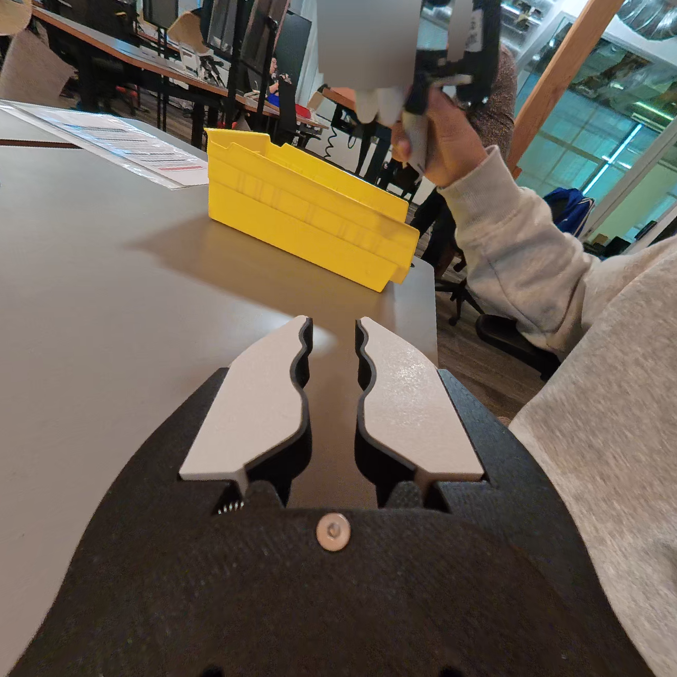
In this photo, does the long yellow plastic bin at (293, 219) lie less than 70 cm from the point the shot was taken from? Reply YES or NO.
YES
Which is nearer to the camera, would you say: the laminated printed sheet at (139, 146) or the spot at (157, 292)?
Closer: the spot at (157, 292)
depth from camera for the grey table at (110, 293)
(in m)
Close to 0.228 m.
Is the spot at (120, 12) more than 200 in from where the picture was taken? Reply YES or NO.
NO
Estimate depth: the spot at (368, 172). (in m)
The spot at (368, 172) sits about 1.568 m away.
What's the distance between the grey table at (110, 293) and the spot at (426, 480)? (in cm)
The distance is about 27.0 cm.
